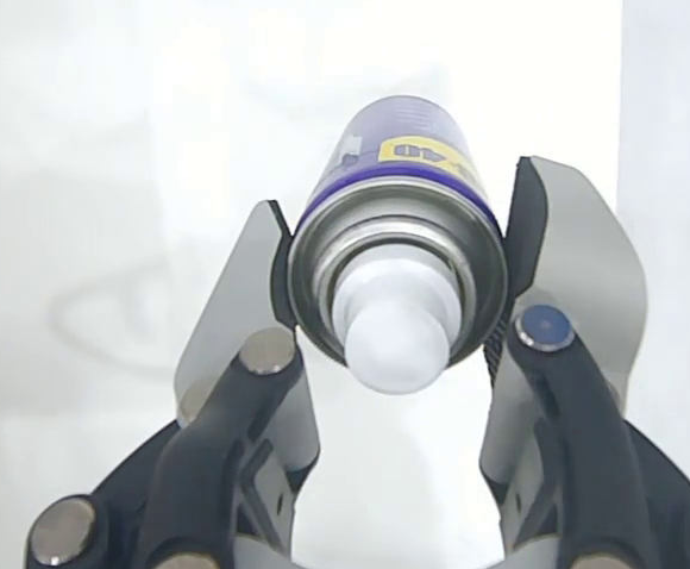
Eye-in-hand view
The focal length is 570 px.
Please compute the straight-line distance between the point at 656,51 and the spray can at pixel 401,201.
Approximately 32 inches
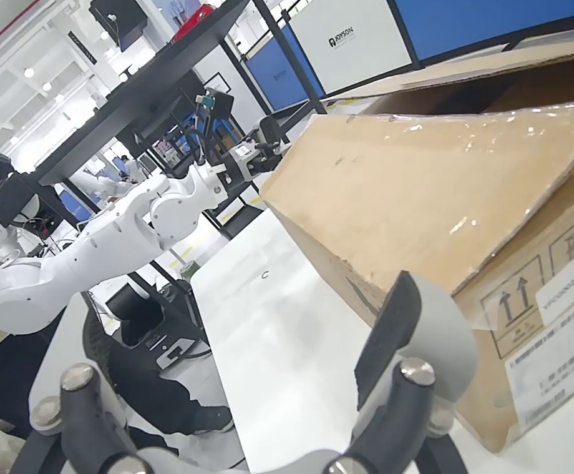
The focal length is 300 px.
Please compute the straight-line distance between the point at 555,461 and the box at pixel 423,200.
Approximately 8 inches
